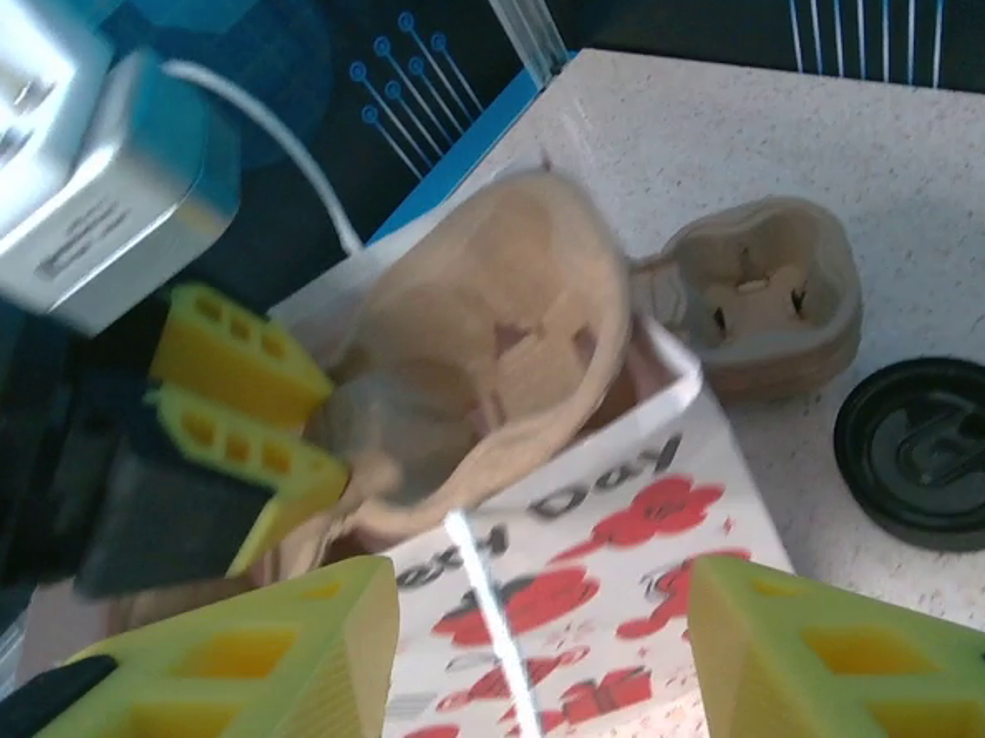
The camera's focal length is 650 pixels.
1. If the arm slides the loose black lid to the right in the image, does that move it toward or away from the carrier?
Away from.
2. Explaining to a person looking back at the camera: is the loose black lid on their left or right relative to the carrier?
Left.
